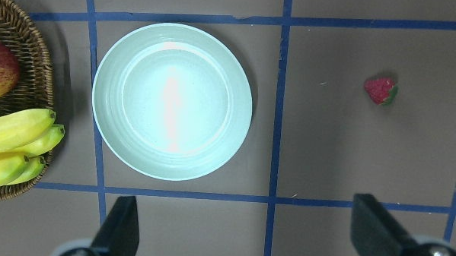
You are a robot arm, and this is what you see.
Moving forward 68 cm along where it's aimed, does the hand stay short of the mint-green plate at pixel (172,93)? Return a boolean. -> False
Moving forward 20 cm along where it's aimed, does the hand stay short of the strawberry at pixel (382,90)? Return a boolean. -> True
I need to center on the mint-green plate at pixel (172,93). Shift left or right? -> Left, that's it.
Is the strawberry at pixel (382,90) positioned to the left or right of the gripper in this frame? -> Easy: right.
